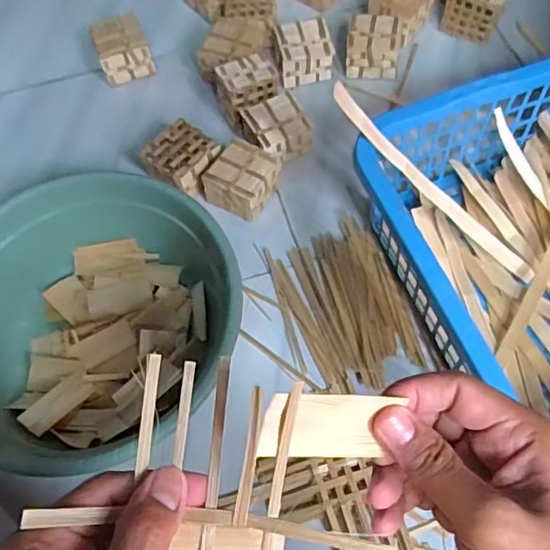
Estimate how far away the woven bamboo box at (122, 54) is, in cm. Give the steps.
Edges: (110, 18), (131, 81)
Actual span ≈ 9.4 cm
Span in the image = √((131 − 110)² + (81 − 18)²) = 66 px
Focal length ≈ 540 px
Depth = focal length × actual span / span in the image = 540 × 9.4 / 66 = 76.9 cm
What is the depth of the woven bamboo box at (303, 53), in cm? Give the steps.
Edges: (297, 21), (312, 83)
Actual span ≈ 9.0 cm
Span in the image = √((312 − 297)² + (83 − 21)²) = 64 px
Depth = focal length × actual span / span in the image = 540 × 9.0 / 64 = 75.9 cm
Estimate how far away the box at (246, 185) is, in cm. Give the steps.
Edges: (257, 147), (222, 209)
Actual span ≈ 8.8 cm
Span in the image = √((257 − 222)² + (209 − 147)²) = 71 px
Depth = focal length × actual span / span in the image = 540 × 8.8 / 71 = 66.9 cm
